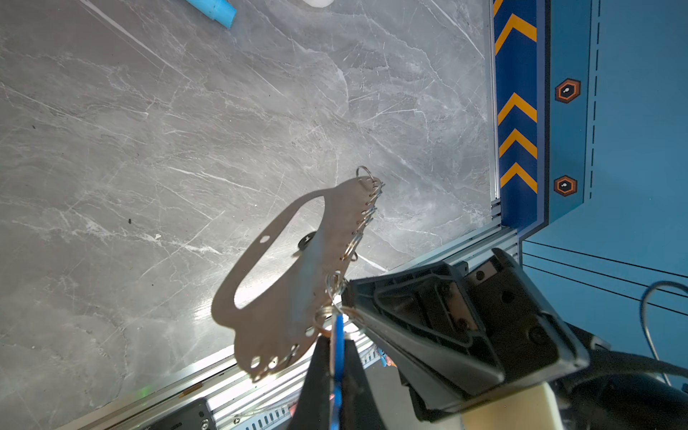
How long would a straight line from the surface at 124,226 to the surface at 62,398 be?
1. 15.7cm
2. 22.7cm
2
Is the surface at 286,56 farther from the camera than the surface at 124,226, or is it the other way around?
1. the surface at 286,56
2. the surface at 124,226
1
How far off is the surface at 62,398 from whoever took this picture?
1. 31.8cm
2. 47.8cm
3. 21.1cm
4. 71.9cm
1
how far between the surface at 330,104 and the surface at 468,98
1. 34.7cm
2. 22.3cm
1
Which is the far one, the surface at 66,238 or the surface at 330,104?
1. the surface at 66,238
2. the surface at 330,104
2
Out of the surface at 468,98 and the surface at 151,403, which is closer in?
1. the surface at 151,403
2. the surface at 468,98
1
